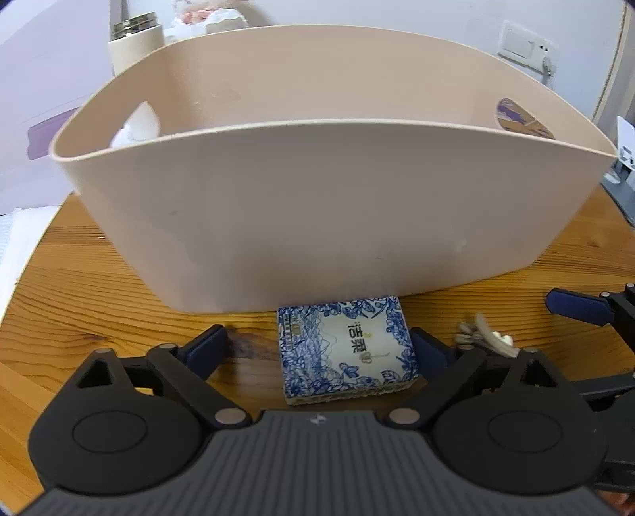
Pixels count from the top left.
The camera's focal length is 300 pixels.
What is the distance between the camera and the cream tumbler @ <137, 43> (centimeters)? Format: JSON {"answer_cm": 19.8}
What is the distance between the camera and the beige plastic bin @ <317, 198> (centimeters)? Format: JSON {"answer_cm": 8.8}
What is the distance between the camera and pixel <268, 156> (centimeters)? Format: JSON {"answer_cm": 7.2}
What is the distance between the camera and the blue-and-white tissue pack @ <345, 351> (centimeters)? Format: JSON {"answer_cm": 12.8}
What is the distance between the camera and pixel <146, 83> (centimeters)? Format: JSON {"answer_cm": 15.6}
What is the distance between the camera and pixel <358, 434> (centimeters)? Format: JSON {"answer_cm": 5.4}
